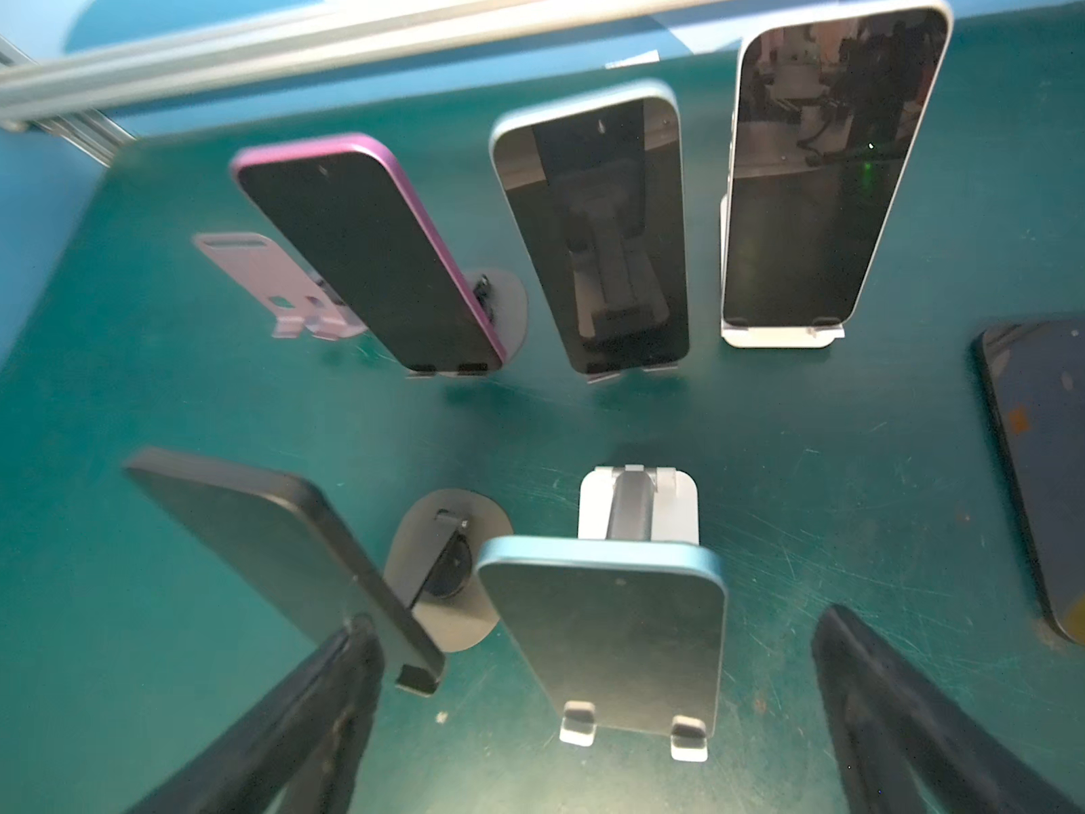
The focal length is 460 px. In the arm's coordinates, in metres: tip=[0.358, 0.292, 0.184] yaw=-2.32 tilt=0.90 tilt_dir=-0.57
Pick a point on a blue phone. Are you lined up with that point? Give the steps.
Blue phone: pixel (611, 635)
Going straight down, the gripper lands at: (617, 620)
Gap right in the image ≈ -0.004 m
Gap up in the image ≈ -0.005 m
Image right, in the arm's axes = (cos(yaw), sin(yaw)) = (cos(-2.32), sin(-2.32)) = (-0.681, -0.732)
Image up, in the arm's axes = (-sin(yaw), cos(yaw)) = (0.732, -0.681)
Move = gap right × image right + gap up × image up = -0.004 × (-0.681, -0.732) + (-0.005) × (0.732, -0.681) = (-0.001, 0.006) m
New position = tip + move = (0.358, 0.292) + (-0.001, 0.006) = (0.357, 0.298) m
Distance to move = √((-0.001)² + 0.006²) = 0.006 m
Lined up (within 0.02 m)? 0.006 < 0.02, so yes
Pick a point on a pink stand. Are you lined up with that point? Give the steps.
Pink stand: pixel (251, 275)
Going straight down, the gripper lands at: (617, 620)
Gap right in the image ≈ -0.245 m
Gap up in the image ≈ 0.184 m
Image right, in the arm's axes = (cos(yaw), sin(yaw)) = (cos(-2.32), sin(-2.32)) = (-0.681, -0.732)
Image up, in the arm's axes = (-sin(yaw), cos(yaw)) = (0.732, -0.681)
Move = gap right × image right + gap up × image up = -0.245 × (-0.681, -0.732) + 0.184 × (0.732, -0.681) = (0.302, 0.054) m
New position = tip + move = (0.358, 0.292) + (0.302, 0.054) = (0.660, 0.346) m
Distance to move = √(0.302² + 0.054²) = 0.307 m
Lined up (within 0.02 m)? 0.307 ≥ 0.02, so no
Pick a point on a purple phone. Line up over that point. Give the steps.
Purple phone: pixel (370, 253)
Going straight down, the gripper lands at: (617, 620)
Gap right in the image ≈ -0.111 m
Gap up in the image ≈ 0.141 m
Image right, in the arm's axes = (cos(yaw), sin(yaw)) = (cos(-2.32), sin(-2.32)) = (-0.681, -0.732)
Image up, in the arm's axes = (-sin(yaw), cos(yaw)) = (0.732, -0.681)
Move = gap right × image right + gap up × image up = -0.111 × (-0.681, -0.732) + 0.141 × (0.732, -0.681) = (0.179, -0.015) m
New position = tip + move = (0.358, 0.292) + (0.179, -0.015) = (0.537, 0.277) m
Distance to move = √(0.179² + (-0.015)²) = 0.180 m
Already lined up (within 0.02 m)? 0.180 ≥ 0.02, so no
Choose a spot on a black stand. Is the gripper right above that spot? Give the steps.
Black stand: pixel (448, 564)
Going straight down, the gripper lands at: (617, 620)
Gap right in the image ≈ -0.118 m
Gap up in the image ≈ 0.020 m
Image right, in the arm's axes = (cos(yaw), sin(yaw)) = (cos(-2.32), sin(-2.32)) = (-0.681, -0.732)
Image up, in the arm's axes = (-sin(yaw), cos(yaw)) = (0.732, -0.681)
Move = gap right × image right + gap up × image up = -0.118 × (-0.681, -0.732) + 0.020 × (0.732, -0.681) = (0.095, 0.073) m
New position = tip + move = (0.358, 0.292) + (0.095, 0.073) = (0.453, 0.365) m
Distance to move = √(0.095² + 0.073²) = 0.120 m
Lined up (within 0.02 m)? 0.120 ≥ 0.02, so no
